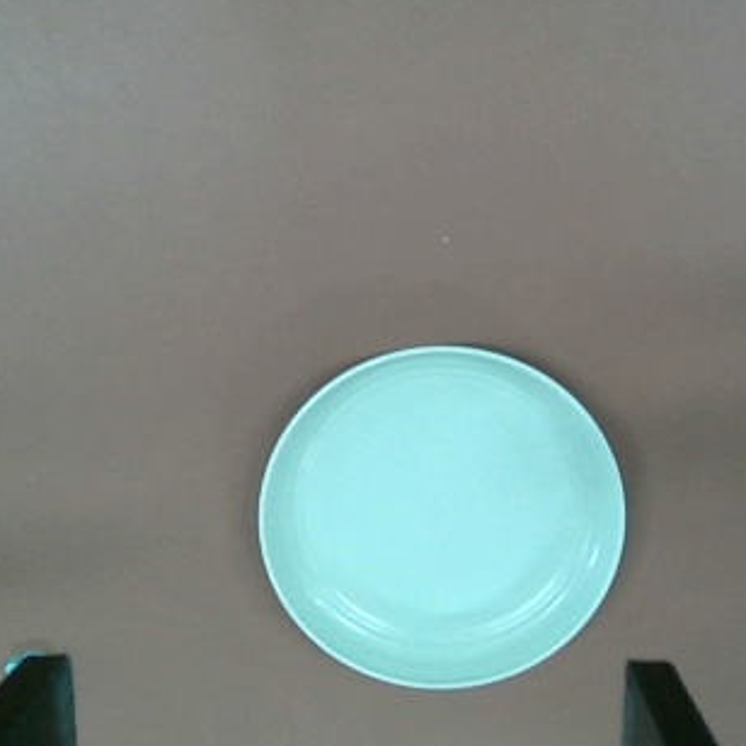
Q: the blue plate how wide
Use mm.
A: I'd put it at 197 mm.
